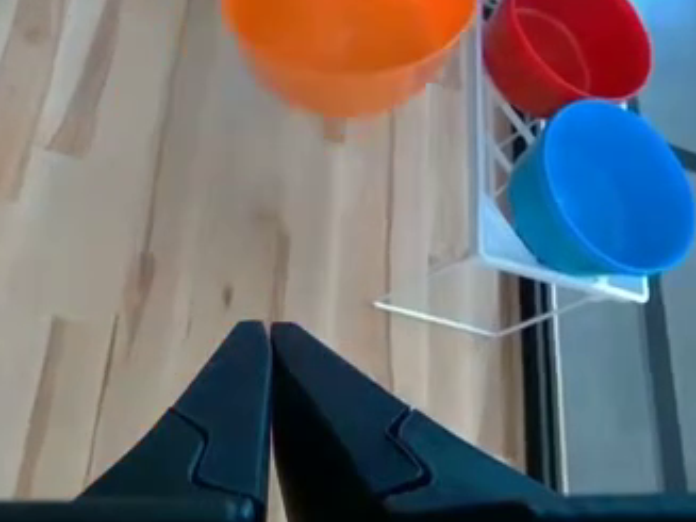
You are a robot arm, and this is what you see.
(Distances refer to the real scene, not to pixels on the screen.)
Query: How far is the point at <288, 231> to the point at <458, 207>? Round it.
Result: 18 cm
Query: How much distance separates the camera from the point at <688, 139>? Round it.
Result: 239 cm
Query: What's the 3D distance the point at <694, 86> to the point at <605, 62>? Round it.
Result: 221 cm
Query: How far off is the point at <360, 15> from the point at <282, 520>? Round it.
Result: 35 cm
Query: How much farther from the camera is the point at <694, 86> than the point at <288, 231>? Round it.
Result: 192 cm
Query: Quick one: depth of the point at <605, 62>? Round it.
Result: 56 cm
